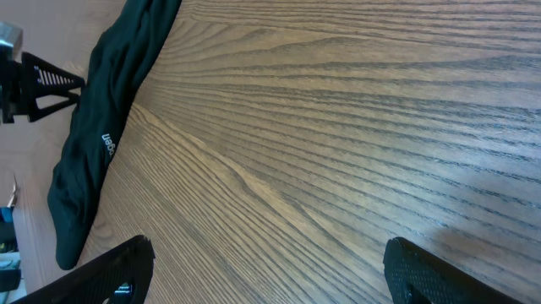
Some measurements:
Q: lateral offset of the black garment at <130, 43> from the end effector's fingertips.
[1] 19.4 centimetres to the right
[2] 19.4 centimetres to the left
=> [2]
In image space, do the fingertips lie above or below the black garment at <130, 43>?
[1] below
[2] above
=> [1]
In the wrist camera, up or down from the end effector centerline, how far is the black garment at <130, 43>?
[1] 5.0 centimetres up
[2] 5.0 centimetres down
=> [1]
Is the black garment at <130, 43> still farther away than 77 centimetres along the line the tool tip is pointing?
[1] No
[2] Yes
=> [1]
